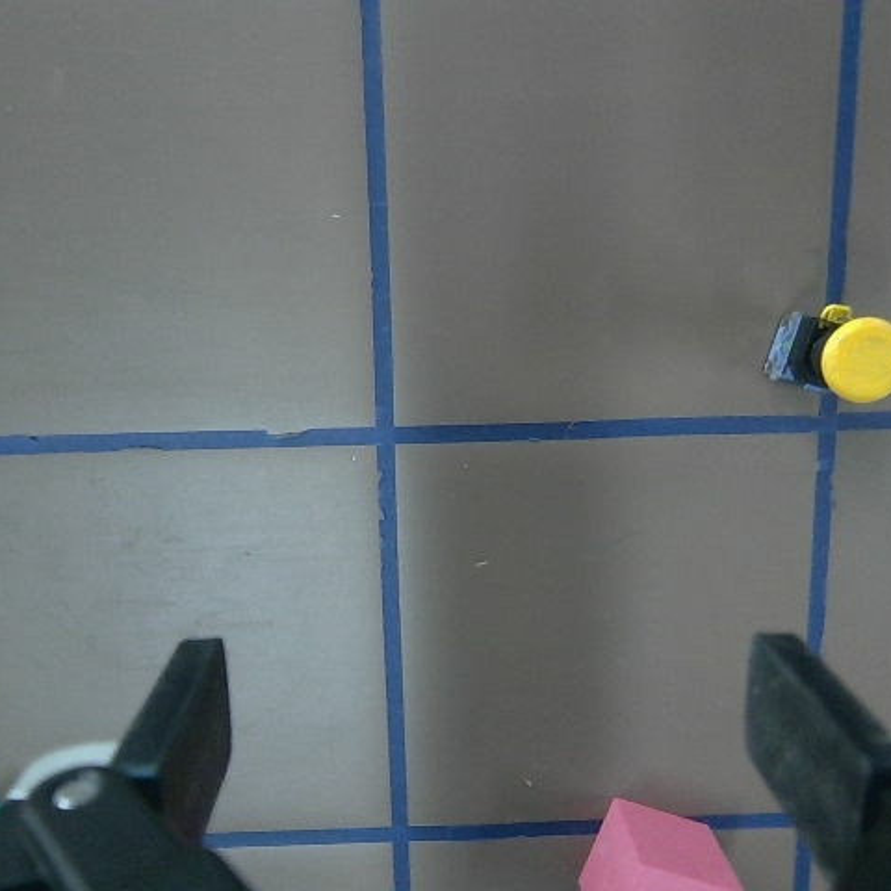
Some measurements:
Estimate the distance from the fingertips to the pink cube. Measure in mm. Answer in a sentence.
The Euclidean distance from the gripper fingertips to the pink cube is 362 mm.
